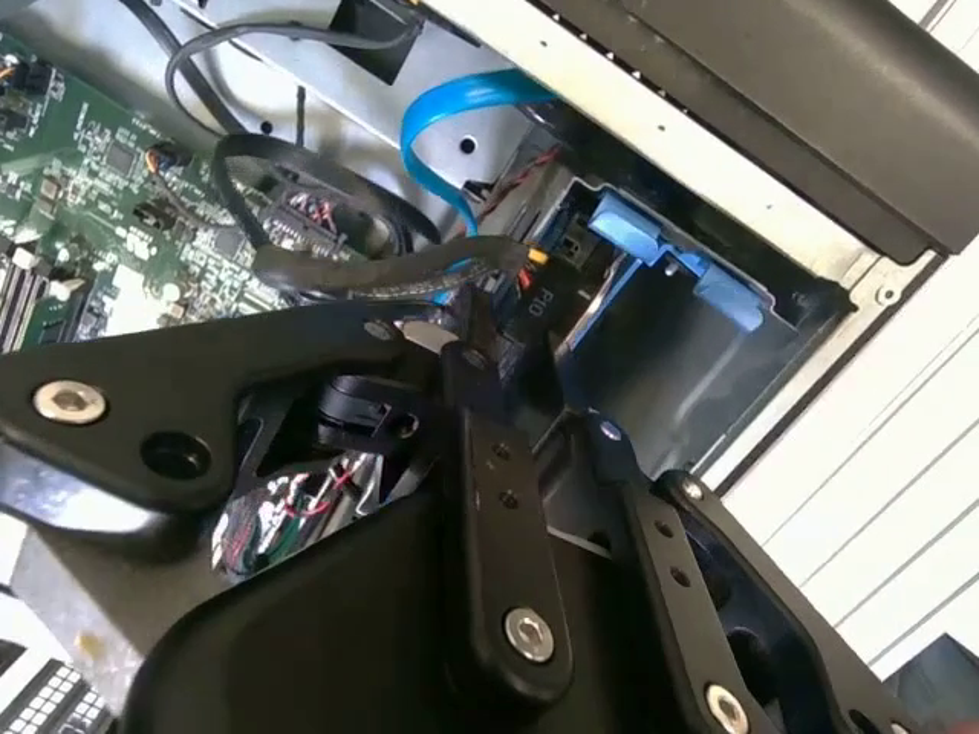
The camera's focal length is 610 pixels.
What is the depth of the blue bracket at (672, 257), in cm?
14.4
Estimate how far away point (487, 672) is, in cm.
6.0
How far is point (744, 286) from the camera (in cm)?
14.5
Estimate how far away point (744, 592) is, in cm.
9.9
